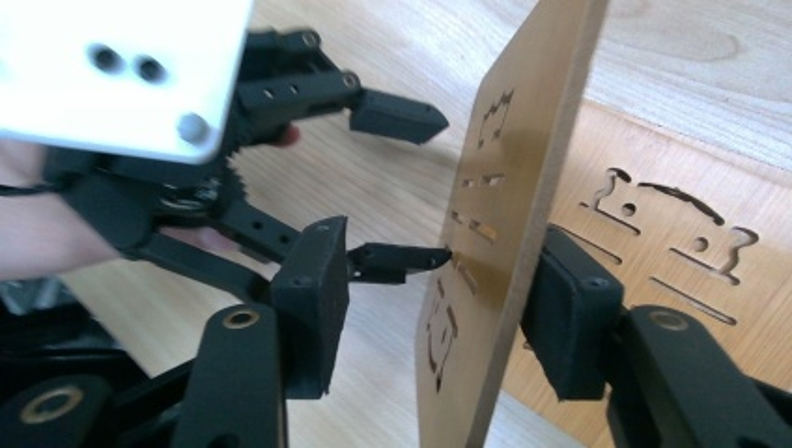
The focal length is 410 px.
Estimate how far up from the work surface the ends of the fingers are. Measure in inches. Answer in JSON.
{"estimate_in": 4.1}

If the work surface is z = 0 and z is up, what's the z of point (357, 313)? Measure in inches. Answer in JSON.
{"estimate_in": 0.0}

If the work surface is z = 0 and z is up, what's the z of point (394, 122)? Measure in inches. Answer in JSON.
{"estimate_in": 1.9}

